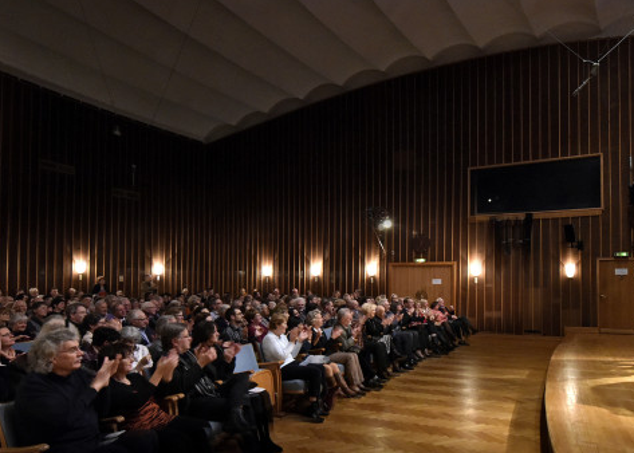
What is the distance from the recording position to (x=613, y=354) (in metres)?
6.09

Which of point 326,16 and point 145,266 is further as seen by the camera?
point 145,266

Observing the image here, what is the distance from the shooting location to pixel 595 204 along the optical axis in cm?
1006

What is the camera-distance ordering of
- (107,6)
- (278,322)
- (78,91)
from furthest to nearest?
1. (78,91)
2. (107,6)
3. (278,322)

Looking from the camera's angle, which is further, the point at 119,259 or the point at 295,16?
the point at 119,259

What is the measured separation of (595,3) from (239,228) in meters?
10.2

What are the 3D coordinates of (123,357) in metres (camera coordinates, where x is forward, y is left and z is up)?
(2.55, 0.94, -0.66)

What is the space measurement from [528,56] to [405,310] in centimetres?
693

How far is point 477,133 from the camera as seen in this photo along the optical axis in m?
11.7

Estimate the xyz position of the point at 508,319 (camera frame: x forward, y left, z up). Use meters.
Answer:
(10.68, -4.27, -2.08)

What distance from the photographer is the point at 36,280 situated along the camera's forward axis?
11.2m

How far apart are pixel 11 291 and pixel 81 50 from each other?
16.6ft

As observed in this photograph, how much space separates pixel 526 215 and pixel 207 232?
29.4 feet

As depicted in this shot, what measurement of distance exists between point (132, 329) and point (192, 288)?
469 inches

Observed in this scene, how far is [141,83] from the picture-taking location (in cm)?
1238

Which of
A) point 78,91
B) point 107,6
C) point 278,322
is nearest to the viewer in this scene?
point 278,322

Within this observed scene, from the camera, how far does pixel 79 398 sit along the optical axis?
233 cm

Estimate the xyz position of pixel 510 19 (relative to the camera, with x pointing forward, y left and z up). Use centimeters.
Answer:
(1031, -394, 415)

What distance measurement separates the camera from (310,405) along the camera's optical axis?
4221 mm

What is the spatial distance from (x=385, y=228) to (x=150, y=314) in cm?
712

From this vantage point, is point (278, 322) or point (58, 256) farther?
point (58, 256)

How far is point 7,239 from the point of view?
10833 mm

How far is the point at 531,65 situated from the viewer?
439 inches
